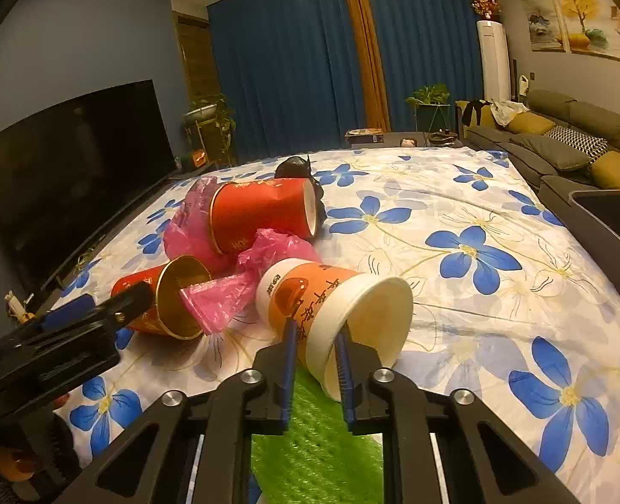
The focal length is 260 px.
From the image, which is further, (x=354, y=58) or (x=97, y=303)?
(x=354, y=58)

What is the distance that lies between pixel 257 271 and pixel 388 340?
101 mm

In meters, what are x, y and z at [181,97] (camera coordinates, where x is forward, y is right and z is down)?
(2.012, -1.253, -1.518)

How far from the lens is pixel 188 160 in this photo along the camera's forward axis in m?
1.878

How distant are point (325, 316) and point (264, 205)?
0.122 meters

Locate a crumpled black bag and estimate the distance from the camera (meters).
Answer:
[294, 168], 0.254 meters

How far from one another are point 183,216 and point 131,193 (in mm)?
1629

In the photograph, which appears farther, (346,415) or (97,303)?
(97,303)

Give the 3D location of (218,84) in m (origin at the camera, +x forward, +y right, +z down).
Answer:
(2.701, -1.167, -2.129)

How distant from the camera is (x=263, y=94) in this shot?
2.796 meters

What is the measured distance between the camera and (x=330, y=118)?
2890mm

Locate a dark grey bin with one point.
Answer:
(615, 223)

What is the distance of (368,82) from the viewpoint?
255.2 cm

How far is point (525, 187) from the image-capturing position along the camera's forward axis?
31.7cm

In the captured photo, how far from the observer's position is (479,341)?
146 millimetres

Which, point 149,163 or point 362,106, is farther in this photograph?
point 362,106

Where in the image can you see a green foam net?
(317, 465)

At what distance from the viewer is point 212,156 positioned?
218.1cm

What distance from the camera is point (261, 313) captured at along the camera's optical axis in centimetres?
15.8

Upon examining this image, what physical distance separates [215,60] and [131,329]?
3.621 metres
